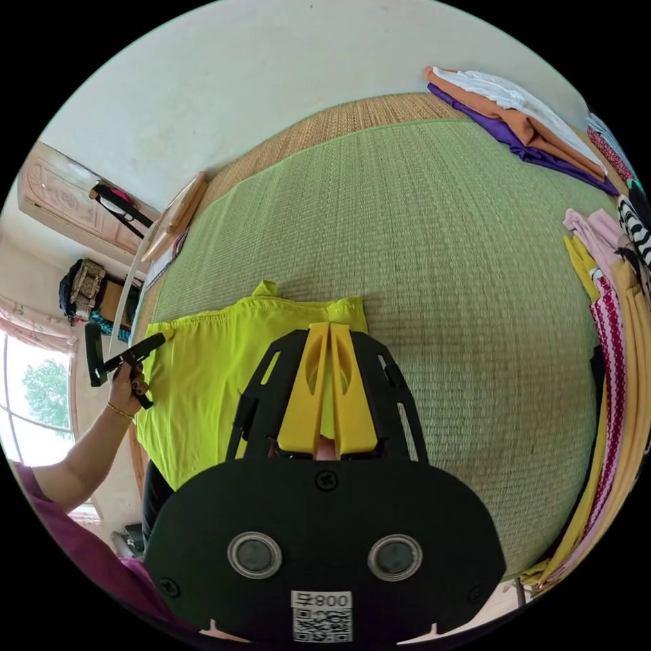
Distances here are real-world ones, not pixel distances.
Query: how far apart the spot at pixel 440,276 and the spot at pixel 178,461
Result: Just about 23.3 in.
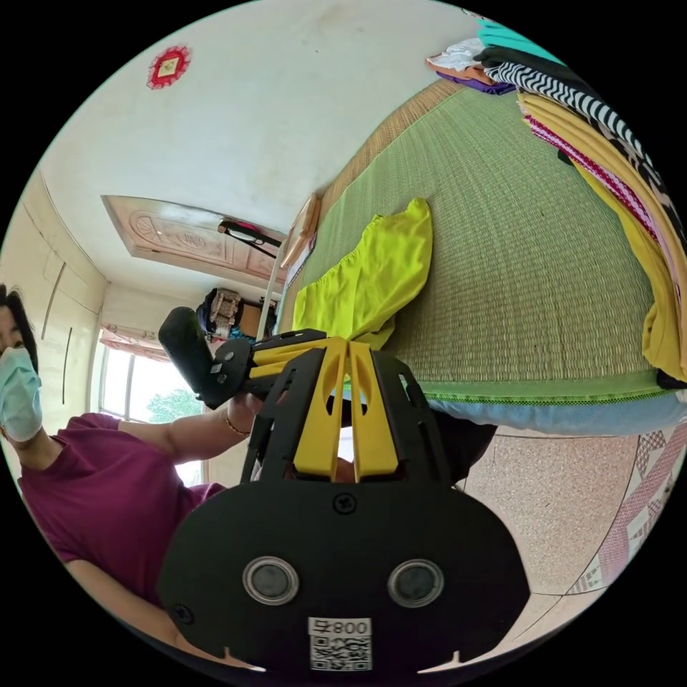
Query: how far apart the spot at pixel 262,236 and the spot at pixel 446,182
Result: Just about 65.1 in.
